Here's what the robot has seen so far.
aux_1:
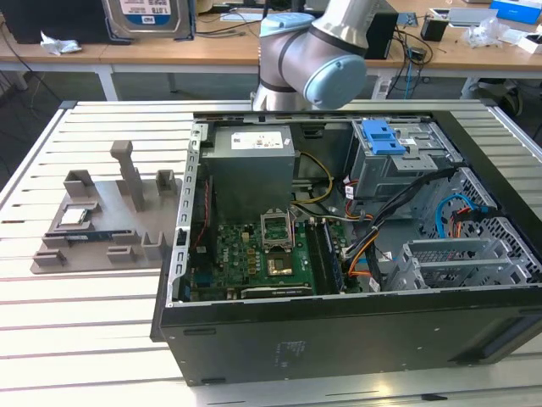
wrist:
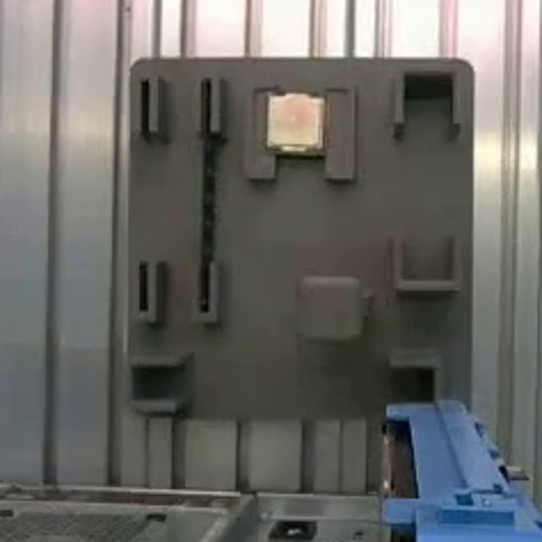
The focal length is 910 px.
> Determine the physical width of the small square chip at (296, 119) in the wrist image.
3.4 centimetres
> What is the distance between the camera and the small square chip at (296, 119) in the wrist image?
53.5 centimetres
